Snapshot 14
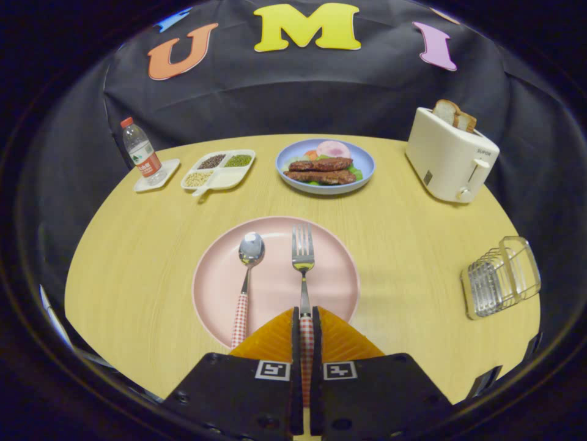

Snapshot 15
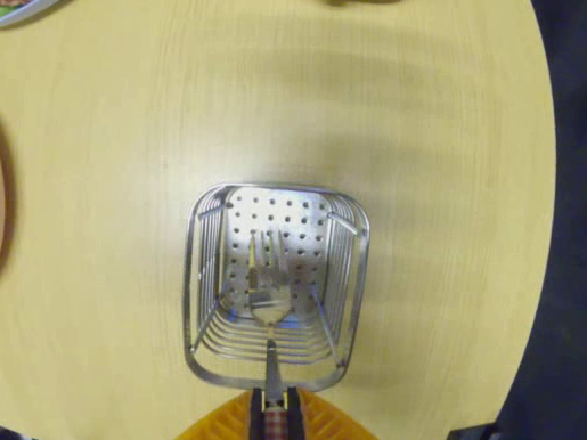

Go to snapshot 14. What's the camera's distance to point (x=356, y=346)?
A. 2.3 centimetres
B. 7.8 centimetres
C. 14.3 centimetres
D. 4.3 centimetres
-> B
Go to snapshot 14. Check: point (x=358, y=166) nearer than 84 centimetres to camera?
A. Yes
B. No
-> A
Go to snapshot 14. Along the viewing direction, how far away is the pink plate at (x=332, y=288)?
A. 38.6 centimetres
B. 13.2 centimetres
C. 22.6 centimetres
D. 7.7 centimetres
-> C
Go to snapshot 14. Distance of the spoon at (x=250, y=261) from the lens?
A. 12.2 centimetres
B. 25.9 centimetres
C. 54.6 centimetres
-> B
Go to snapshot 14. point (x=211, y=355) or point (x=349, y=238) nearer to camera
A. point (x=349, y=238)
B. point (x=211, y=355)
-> B
